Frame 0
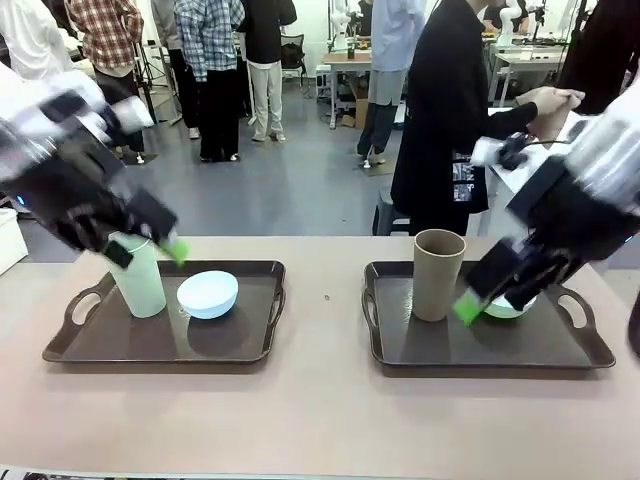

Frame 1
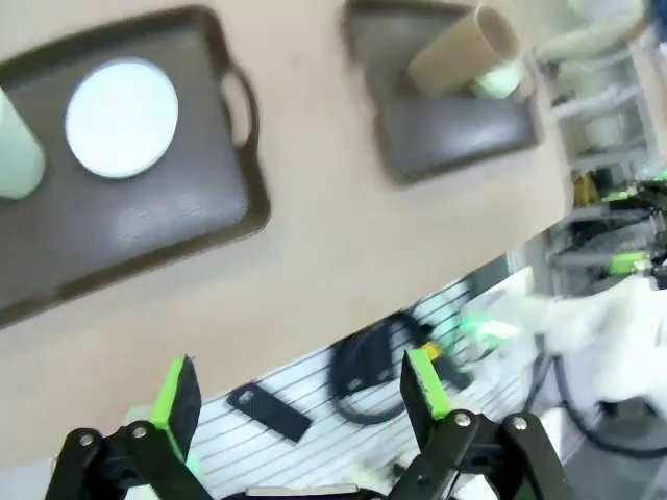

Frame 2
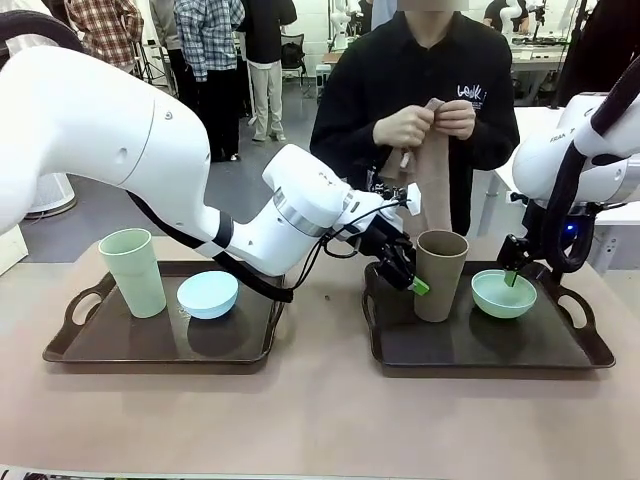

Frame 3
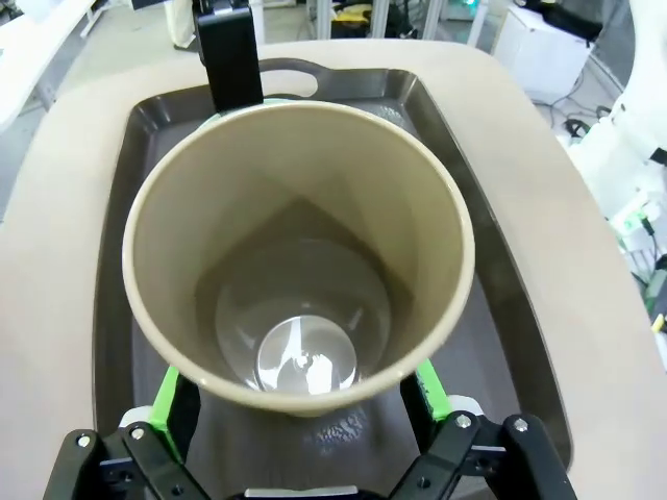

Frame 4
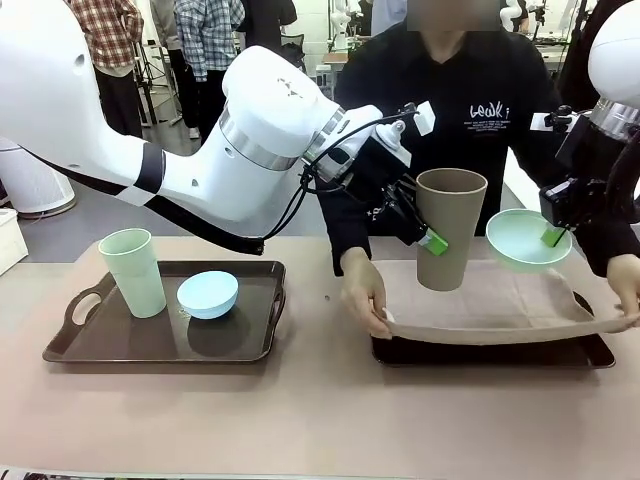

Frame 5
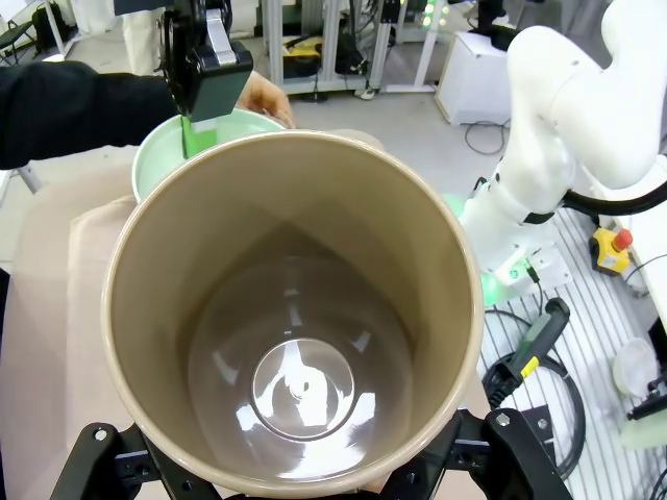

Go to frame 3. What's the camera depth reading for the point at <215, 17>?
175 mm

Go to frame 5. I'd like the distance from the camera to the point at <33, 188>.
738 mm

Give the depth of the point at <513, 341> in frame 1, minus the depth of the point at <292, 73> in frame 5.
-1144 mm

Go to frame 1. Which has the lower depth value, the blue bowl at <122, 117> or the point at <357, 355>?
the blue bowl at <122, 117>

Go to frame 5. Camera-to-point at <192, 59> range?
178 mm

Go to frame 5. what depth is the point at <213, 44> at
170 mm

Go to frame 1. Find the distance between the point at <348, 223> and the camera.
486 mm

